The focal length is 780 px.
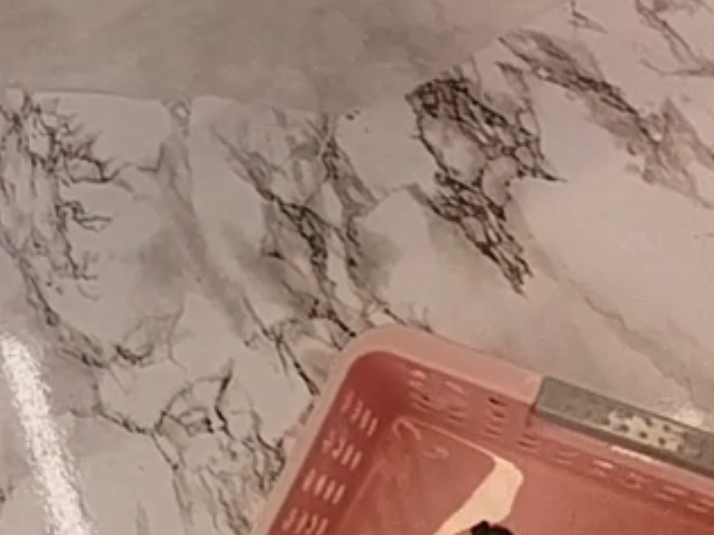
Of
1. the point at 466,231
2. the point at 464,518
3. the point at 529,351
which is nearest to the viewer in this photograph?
the point at 464,518

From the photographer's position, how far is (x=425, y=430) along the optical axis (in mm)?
320

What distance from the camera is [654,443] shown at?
0.228 metres

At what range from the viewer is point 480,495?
30.9 cm

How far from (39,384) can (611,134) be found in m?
0.301

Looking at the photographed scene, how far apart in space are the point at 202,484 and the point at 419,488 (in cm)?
9.4

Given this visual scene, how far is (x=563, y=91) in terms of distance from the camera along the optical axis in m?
0.370

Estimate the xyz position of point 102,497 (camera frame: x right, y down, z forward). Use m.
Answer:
(-0.112, 0.107, 0.332)

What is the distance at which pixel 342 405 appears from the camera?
0.855ft

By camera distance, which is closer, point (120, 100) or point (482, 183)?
point (482, 183)

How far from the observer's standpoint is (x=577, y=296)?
1.096ft

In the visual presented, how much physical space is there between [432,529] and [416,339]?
100 millimetres

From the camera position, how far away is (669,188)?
344 millimetres

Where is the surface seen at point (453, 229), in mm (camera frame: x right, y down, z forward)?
(44, -17, 354)

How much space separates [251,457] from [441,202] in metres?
0.143

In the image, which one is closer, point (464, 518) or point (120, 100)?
point (464, 518)

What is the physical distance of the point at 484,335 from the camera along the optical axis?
33.5cm

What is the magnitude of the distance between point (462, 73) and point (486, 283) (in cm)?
11.1

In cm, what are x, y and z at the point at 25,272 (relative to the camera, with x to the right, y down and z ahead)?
(-17.1, 0.4, 38.0)

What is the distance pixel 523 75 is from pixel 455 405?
0.589 feet

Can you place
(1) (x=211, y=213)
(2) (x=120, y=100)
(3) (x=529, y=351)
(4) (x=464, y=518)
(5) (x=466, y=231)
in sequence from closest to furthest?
(4) (x=464, y=518)
(3) (x=529, y=351)
(5) (x=466, y=231)
(1) (x=211, y=213)
(2) (x=120, y=100)

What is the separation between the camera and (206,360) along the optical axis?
349 mm

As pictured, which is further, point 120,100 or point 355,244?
point 120,100
